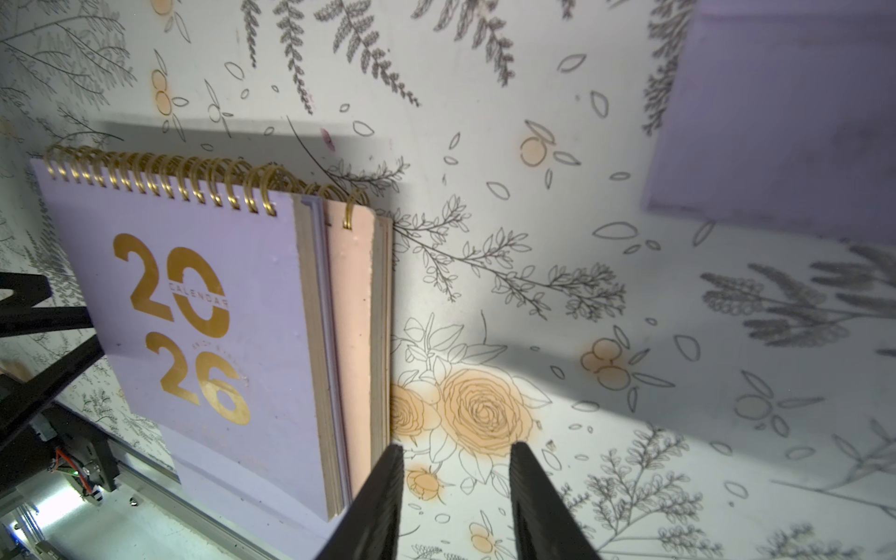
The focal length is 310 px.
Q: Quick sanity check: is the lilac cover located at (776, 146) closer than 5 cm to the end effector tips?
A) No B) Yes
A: A
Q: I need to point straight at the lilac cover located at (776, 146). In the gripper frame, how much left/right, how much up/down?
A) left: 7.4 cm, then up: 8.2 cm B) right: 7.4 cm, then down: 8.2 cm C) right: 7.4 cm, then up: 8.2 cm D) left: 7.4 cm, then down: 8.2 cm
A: C
